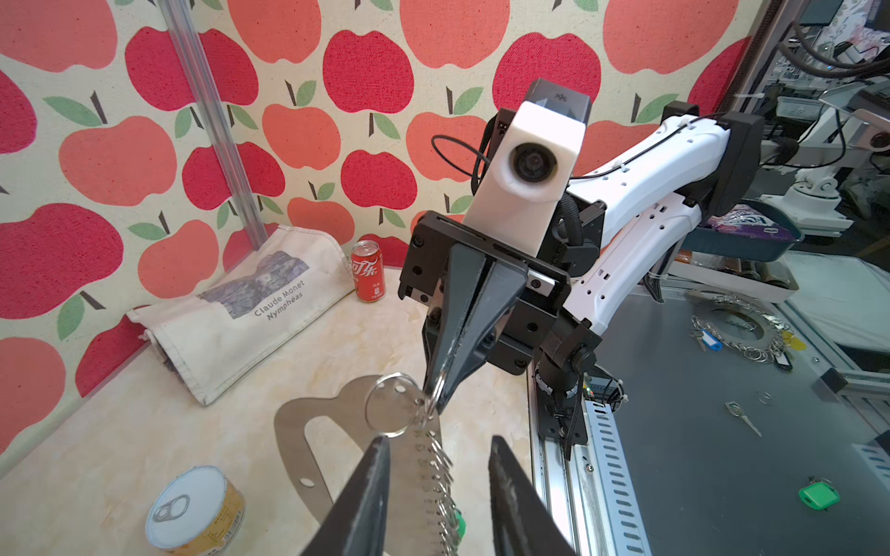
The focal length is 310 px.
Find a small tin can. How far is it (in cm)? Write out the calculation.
Location: (366, 249)
Endpoints: (364, 240), (370, 301)
Size in pixels = sqrt((370 - 364)^2 + (301 - 240)^2) = 61 px
Real size ≈ 12.2 cm
Distance from the camera = focal length * real size / size in pixels = 310 * 12.2 / 61 = 62.0 cm
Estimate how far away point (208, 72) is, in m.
0.667
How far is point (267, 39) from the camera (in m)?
0.615
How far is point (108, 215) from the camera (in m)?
0.550
